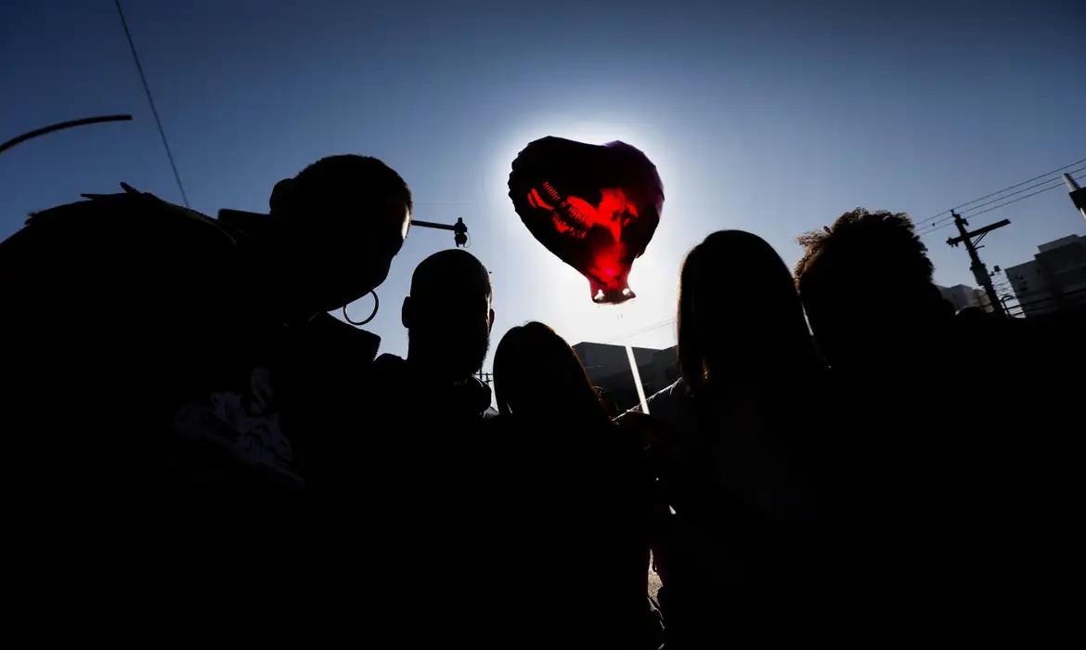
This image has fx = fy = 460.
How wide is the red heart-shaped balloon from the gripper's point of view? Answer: about 44.0 centimetres
